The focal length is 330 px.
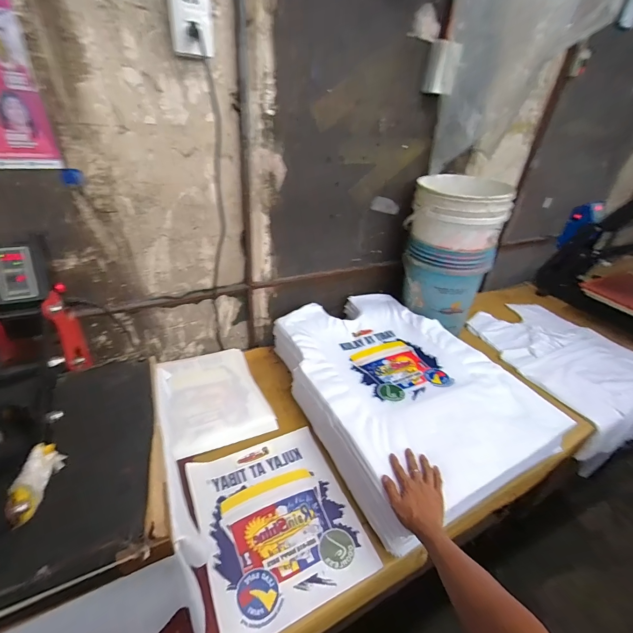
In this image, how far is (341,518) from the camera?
28.40 inches

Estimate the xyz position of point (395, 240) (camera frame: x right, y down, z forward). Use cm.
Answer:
(29.8, -28.7, 123.8)

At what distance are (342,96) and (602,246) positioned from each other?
1.907m

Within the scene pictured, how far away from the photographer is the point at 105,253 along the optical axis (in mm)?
839

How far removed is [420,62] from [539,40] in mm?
383

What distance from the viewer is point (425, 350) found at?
1063 mm

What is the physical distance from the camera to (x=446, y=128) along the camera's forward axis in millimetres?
1099

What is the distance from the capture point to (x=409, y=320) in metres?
1.191

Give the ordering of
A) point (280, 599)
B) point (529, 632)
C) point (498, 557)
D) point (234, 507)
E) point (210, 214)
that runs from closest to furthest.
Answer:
1. point (529, 632)
2. point (280, 599)
3. point (234, 507)
4. point (210, 214)
5. point (498, 557)

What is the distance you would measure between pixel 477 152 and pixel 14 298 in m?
1.515

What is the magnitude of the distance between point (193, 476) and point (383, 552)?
1.438 feet

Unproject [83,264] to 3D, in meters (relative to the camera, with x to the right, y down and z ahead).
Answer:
(-0.593, -0.132, 0.841)

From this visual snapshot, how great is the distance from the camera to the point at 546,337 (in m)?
1.311

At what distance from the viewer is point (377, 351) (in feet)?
3.413

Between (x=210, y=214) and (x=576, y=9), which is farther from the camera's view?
(x=576, y=9)

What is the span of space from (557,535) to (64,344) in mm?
1958

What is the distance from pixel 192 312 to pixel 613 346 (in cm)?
151.3

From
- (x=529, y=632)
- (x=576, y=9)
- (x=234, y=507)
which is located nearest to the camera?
(x=529, y=632)

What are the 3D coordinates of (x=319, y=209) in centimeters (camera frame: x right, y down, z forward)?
(0.9, -36.9, 113.9)

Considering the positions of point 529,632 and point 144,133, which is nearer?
point 529,632

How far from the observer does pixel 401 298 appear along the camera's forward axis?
128.5cm

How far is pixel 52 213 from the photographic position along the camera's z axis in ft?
2.463
